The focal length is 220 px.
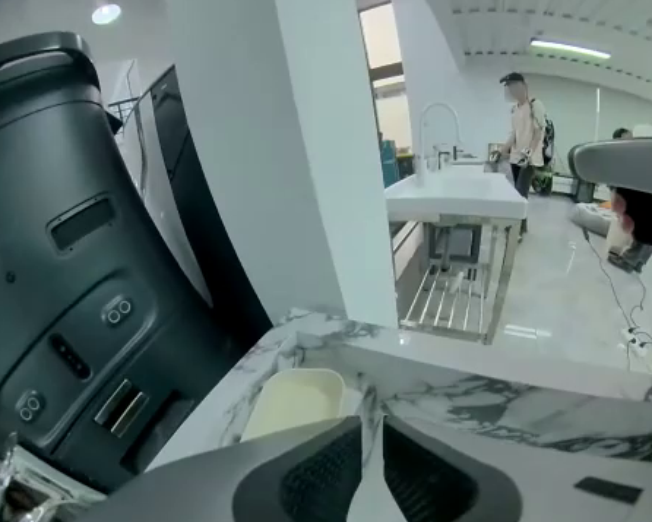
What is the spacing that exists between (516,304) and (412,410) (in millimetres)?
1448

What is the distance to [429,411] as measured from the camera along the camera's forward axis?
159 mm

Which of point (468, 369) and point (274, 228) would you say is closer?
point (468, 369)

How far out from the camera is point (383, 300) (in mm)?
482

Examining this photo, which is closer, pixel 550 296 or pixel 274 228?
pixel 274 228

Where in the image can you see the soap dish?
(293,401)

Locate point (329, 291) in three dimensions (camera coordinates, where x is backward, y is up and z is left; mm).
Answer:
(-339, -47, -5)

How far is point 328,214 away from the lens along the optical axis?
289 millimetres

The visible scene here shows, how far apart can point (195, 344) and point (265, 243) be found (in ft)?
0.992

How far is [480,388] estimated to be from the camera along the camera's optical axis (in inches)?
4.59

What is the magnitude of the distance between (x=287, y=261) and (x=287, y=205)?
97 mm

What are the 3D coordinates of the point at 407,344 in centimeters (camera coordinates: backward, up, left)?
(-15.7, -6.5, -6.3)

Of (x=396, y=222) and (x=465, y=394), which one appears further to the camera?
(x=396, y=222)

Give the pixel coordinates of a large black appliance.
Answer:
(29, 252)

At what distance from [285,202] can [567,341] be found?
1.486 metres

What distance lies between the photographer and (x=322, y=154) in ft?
0.879

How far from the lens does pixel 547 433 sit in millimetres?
90

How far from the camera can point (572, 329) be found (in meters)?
0.756

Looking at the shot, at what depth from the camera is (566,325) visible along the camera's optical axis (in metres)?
0.797
